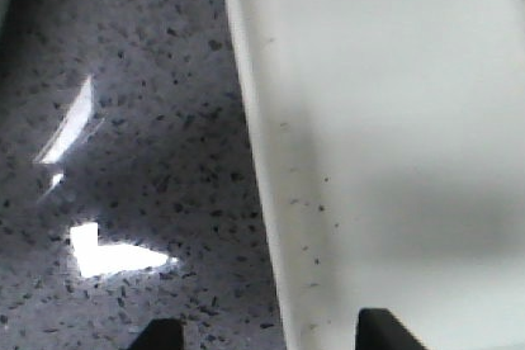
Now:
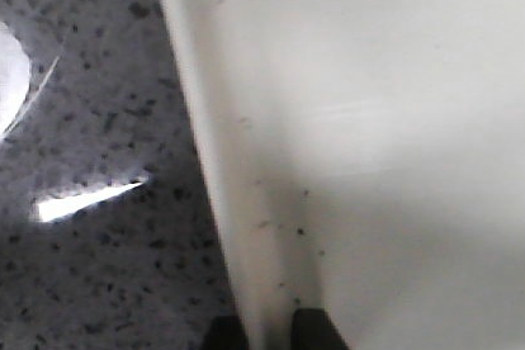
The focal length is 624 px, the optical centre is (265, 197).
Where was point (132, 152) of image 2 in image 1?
[203, 145]
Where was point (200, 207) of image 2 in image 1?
[249, 187]
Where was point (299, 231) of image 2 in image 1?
[320, 208]
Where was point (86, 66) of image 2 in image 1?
[175, 82]
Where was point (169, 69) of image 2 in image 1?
[233, 86]
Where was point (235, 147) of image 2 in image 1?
[277, 144]
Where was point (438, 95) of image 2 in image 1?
[426, 112]
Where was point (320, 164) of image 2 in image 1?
[338, 159]
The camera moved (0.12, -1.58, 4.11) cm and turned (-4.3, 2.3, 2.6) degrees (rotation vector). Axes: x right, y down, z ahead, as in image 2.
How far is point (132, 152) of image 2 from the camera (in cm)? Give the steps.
In image 1: (203, 145)
Lens distortion: small
Without the rotation = (203, 145) rotated by (4.3, -2.3, -2.6) degrees = (174, 101)
Disparity in y = 101 - 152 = -51 px
Pixels from centre = 101 - 197 = -96 px
Depth = (focal length · move down - pixels from centre · move ahead) / disparity = (624 · (-1.58) - (-96) · 4.11) / (-51) = (-985.92 - (-394.56)) / (-51) = -591.36 / (-51) = 11.6 cm
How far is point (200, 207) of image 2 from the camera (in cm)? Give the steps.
In image 1: (249, 187)
Lens distortion: small
Without the rotation = (249, 187) rotated by (4.3, -2.3, -2.6) degrees = (222, 141)
Disparity in y = 141 - 207 = -66 px
Pixels from centre = 141 - 197 = -56 px
Depth = (focal length · move down - pixels from centre · move ahead) / disparity = (624 · (-1.58) - (-56) · 4.11) / (-66) = (-985.92 - (-230.16)) / (-66) = -755.76 / (-66) = 11.5 cm
